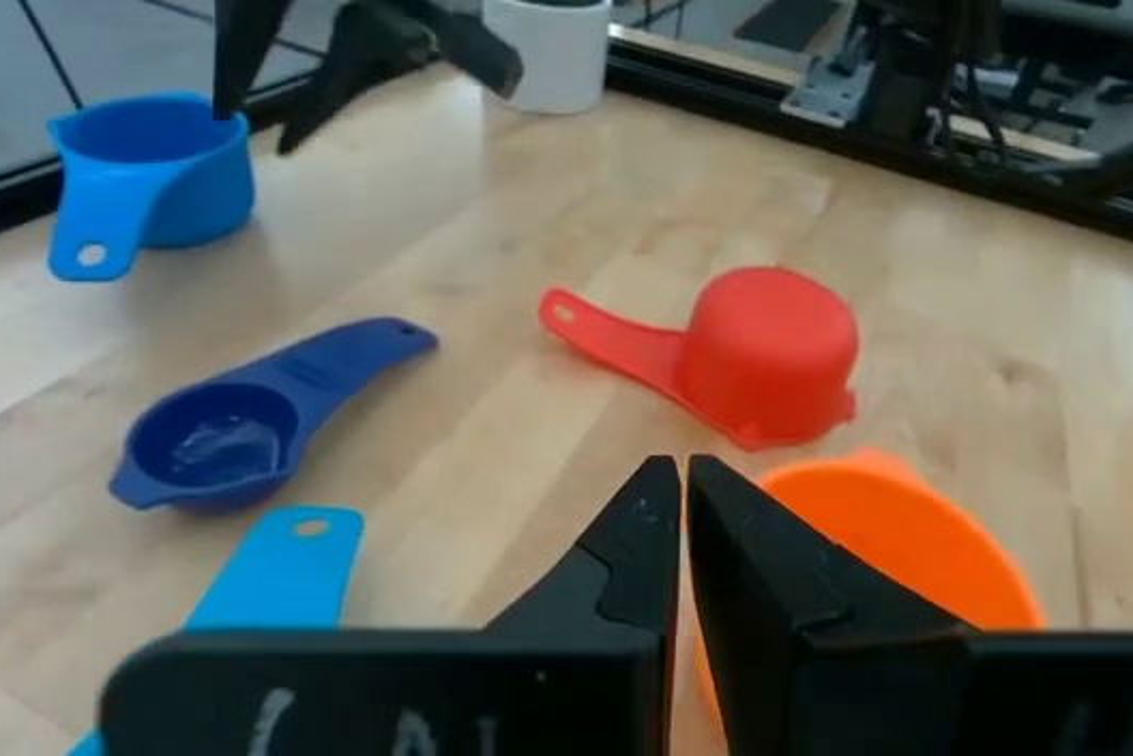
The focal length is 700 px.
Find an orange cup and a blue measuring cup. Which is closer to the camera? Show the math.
Orange cup: at (857, 497), depth ≈ 21.5 cm
Blue measuring cup: at (185, 209), depth ≈ 32.4 cm
Compare the depths: 21.5 < 32.4
Closer to the camera: orange cup
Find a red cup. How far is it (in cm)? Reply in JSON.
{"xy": [752, 368], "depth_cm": 27.5}
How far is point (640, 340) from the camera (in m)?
0.320
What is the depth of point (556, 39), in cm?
49.3
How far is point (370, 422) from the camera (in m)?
0.272
